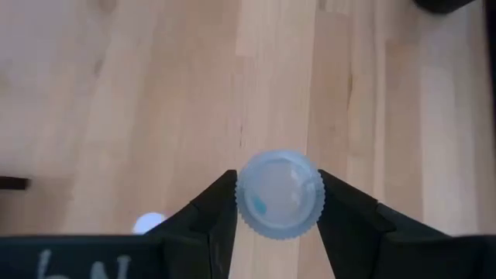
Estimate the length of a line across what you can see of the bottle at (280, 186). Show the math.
Physical span: about 3.1 cm
Edge pixels: (280, 150), (280, 239)
Apparent span = 239 - 150 = 89 px
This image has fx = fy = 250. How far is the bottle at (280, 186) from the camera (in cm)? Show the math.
Depth = focal length * physical span / apparent span = 250 * 3.1 / 89 = 8.7 cm
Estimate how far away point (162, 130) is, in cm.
27.0
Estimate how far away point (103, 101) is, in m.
0.268
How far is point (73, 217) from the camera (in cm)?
24.4
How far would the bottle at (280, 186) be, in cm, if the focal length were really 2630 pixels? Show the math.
Depth = focal length * physical span / apparent span = 2630 * 3.1 / 89 = 91.6 cm
